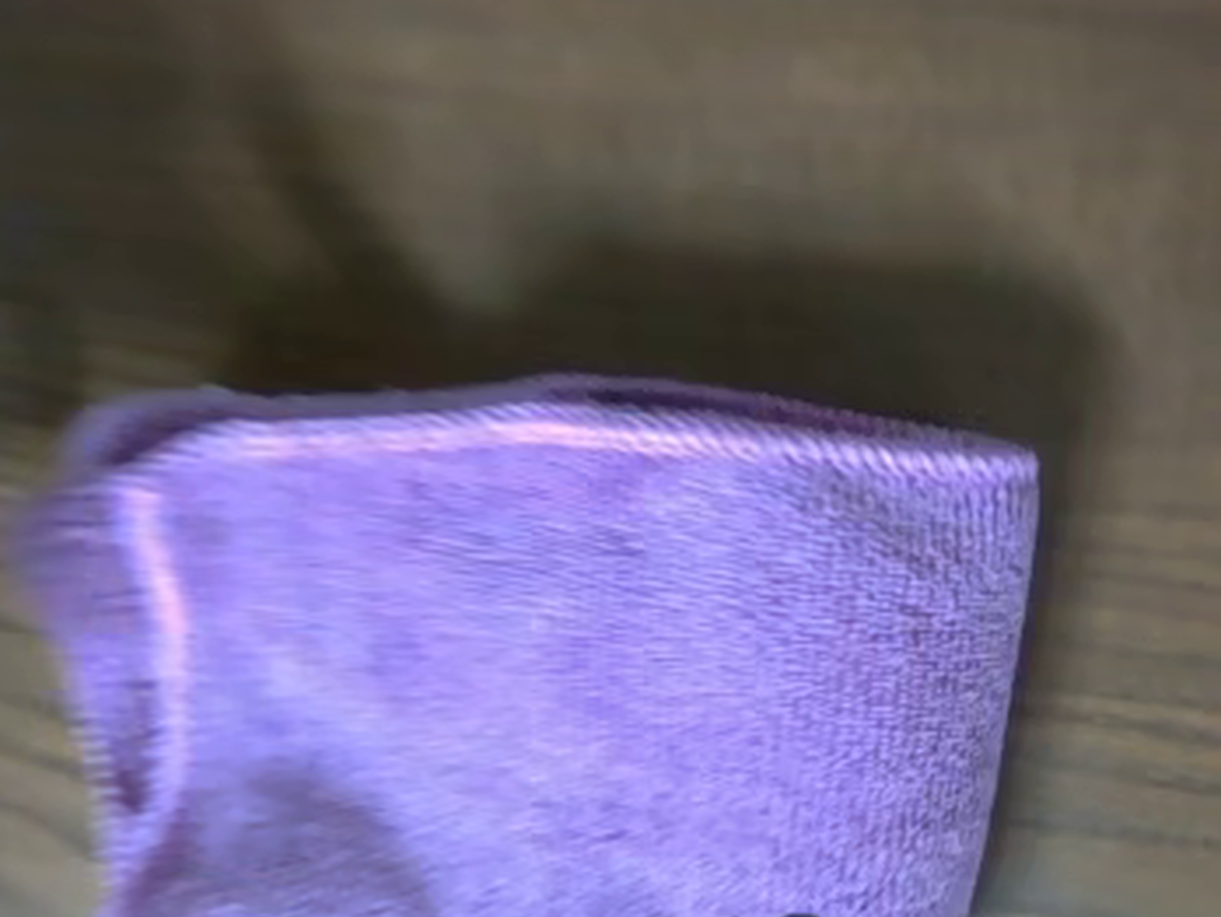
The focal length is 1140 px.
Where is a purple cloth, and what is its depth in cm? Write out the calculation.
Pixel: (540, 649)
Edges: (69, 670), (1001, 733)
Size in the image = √((1001 - 69)² + (733 - 670)²) = 934 px
Physical size ≈ 15.3 cm
Depth = focal length · physical size / size in the image = 1140 · 15.3 / 934 = 18.7 cm
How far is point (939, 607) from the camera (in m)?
0.164
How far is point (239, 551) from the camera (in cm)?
18.1
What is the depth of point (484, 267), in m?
0.207
